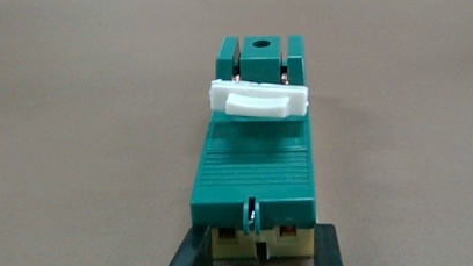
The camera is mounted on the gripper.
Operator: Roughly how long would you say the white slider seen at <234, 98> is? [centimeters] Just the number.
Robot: 3.9
